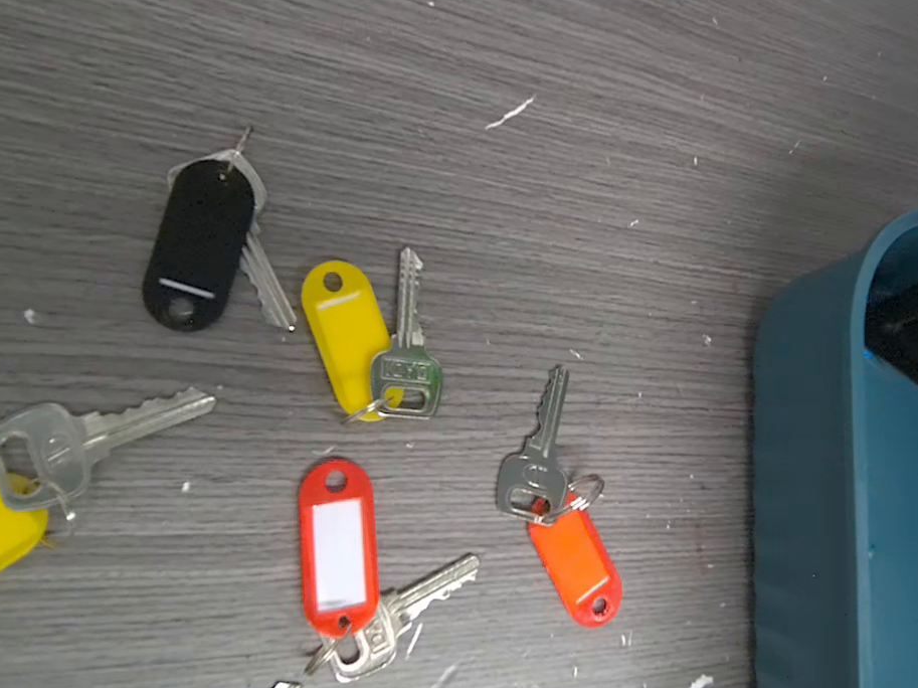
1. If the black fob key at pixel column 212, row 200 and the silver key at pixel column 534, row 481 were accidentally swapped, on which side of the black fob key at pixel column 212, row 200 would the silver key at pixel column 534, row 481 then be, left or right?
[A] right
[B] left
[B]
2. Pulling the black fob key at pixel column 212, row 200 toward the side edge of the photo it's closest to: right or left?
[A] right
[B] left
[B]
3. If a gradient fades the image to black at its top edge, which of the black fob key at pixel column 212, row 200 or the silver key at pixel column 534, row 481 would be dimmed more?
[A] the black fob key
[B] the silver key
[A]
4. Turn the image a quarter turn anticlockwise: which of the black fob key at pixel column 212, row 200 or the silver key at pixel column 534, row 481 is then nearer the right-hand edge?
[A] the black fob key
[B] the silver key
[B]
